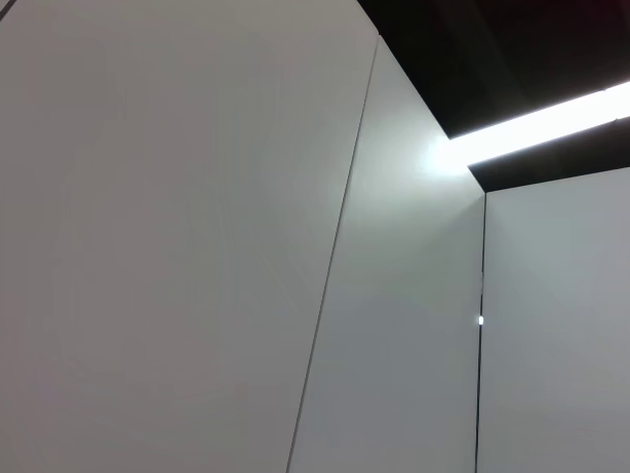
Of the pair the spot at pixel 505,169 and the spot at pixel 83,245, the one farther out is the spot at pixel 505,169.
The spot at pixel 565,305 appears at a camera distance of 0.934 m.
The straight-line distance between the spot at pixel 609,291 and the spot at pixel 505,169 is 2.660 m.
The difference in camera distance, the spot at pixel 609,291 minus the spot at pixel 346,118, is 0.123 m.
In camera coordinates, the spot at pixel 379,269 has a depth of 0.766 m.
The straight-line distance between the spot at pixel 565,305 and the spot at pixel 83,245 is 0.732 m.
